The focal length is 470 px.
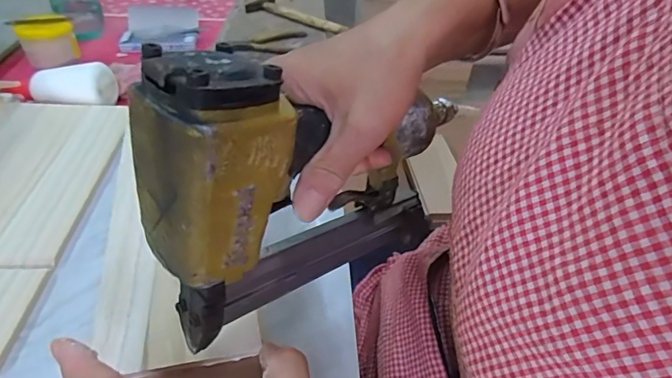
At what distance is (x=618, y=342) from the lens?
0.433 feet

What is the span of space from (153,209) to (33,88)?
52.8cm

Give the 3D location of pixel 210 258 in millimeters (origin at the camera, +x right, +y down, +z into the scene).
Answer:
(-57, 32, 213)

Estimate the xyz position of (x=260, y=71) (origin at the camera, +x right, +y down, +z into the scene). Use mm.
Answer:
(-32, -51, 199)

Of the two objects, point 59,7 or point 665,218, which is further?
point 59,7

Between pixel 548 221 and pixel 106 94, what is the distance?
60.9 cm

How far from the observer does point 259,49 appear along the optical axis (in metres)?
0.82

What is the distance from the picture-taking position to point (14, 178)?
1.594 feet

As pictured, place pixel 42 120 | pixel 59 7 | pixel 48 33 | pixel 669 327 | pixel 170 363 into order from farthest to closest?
pixel 59 7 → pixel 48 33 → pixel 42 120 → pixel 170 363 → pixel 669 327

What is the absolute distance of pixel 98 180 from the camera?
0.49 metres

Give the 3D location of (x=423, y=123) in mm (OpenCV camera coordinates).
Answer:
(57, -43, 305)

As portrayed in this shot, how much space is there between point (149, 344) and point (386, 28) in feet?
0.77

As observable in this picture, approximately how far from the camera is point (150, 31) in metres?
0.83

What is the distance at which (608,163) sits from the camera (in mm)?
146

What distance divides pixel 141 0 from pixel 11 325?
84.5 cm

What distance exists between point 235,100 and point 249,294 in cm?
13.2

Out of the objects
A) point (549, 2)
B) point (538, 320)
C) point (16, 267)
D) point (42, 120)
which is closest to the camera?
point (538, 320)

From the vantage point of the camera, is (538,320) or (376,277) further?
(376,277)

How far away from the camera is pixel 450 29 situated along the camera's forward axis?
26.4cm

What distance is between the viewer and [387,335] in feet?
1.23

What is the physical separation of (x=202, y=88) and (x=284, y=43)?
0.69 meters

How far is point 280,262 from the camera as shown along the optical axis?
0.948 feet
